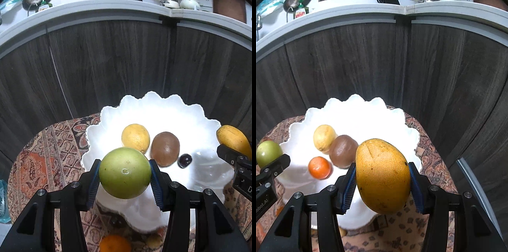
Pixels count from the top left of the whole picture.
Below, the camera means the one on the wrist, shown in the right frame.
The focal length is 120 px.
- Using depth, how far is the point at [411, 143] from the point at [453, 149]? Give it in cm. Reply in plain English.
- The Euclidean distance from the point at [411, 143] to the point at [453, 149] measures 20.0 cm.
- What is the distance between the camera and the yellow mango near [382, 176]? Give it in cm. Reply in plain English.
- The range from the camera to the yellow mango near [382, 176] is 8.6 cm.
- Give the depth of the orange near [319, 167] relative to the camera. Give it in cm. Reply in plain English.
- The z-distance from the camera to the orange near [319, 167] is 18.6 cm.
- In this picture, how far from the camera is the point at [402, 71]? Give it in cm. Reply in plain English.
- In camera coordinates, the point at [402, 71] has a depth of 47.6 cm.
- Estimate the camera's range to the point at [453, 149]. Give it in cm. Reply in plain English.
- Looking through the camera, the point at [453, 149] is about 31.1 cm away.
- Verify: the point at [411, 143] has smaller depth from the camera than the point at [293, 106]. Yes or no?
- Yes
- How much is the distance from the yellow mango near [382, 176] to the orange near [319, 167]? Give it in cm. Reply in plain English.
- The estimated distance from the orange near [319, 167] to the yellow mango near [382, 176] is 15.5 cm.
